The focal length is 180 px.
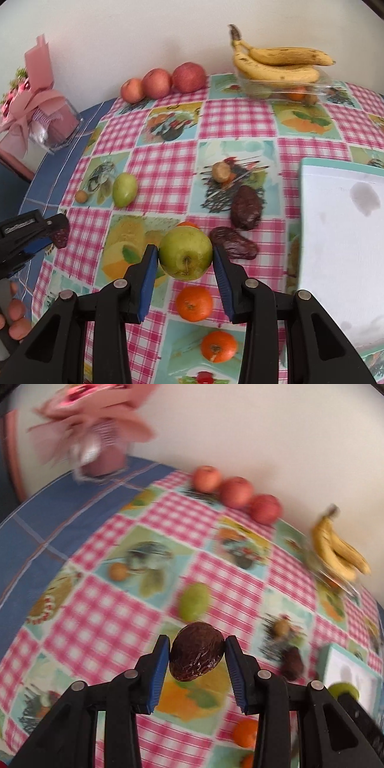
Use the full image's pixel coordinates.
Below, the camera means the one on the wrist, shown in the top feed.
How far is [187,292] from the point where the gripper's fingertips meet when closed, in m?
0.06

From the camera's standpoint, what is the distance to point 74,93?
47.6 centimetres

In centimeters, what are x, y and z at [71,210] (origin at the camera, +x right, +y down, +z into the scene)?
(-23.6, 3.3, 29.7)

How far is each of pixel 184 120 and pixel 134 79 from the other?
0.725 ft

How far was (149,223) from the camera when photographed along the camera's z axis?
0.24m

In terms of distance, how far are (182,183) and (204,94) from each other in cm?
22.9

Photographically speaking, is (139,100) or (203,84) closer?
(203,84)

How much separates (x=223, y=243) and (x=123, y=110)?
418 millimetres

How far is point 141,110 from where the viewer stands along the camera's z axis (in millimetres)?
382

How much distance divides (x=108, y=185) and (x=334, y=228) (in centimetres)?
34.9

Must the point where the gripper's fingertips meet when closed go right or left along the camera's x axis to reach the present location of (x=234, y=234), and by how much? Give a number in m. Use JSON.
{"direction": "right", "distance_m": 0.048}

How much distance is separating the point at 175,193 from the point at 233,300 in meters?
0.19

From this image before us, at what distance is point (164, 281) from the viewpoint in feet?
0.63

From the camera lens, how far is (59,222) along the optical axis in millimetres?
172

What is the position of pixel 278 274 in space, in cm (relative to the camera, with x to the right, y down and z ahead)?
(9.4, 8.6, 16.4)

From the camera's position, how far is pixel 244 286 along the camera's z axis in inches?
2.89

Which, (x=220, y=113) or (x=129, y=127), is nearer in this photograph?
(x=220, y=113)

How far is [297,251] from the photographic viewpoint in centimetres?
16.9

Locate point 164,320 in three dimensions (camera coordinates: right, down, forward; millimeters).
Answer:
(-30, 146, 167)

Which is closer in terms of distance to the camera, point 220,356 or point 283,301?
point 283,301

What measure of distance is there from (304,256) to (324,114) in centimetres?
25.6

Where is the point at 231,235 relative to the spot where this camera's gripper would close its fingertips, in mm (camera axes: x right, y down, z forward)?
(45, -1, 48)

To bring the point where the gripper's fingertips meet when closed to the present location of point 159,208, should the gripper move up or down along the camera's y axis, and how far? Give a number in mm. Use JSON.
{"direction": "up", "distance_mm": 22}

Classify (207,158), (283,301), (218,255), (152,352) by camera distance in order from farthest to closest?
(207,158) → (152,352) → (218,255) → (283,301)

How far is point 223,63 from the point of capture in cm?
36.5

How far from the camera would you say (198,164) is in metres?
0.26

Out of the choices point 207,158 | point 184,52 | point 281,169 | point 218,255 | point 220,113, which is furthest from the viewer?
point 184,52
